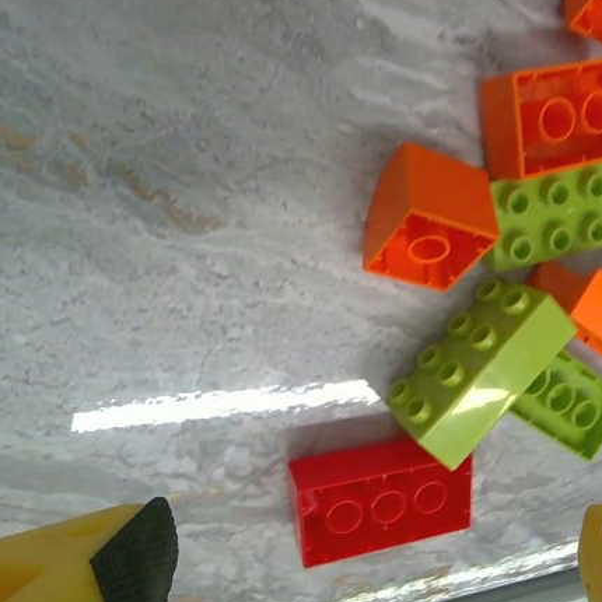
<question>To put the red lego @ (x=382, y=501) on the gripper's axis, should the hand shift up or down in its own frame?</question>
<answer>To aim directly at the red lego @ (x=382, y=501), the end effector must shift, in its own frame, down.</answer>
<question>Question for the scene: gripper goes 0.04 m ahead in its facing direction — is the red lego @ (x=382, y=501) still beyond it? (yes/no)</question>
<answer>yes</answer>
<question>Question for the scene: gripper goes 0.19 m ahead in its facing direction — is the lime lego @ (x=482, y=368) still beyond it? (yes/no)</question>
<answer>no</answer>
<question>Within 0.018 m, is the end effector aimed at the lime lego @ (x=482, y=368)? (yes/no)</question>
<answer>no</answer>
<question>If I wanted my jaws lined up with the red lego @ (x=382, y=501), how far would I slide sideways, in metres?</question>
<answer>0.004 m right to line up with the red lego @ (x=382, y=501).</answer>
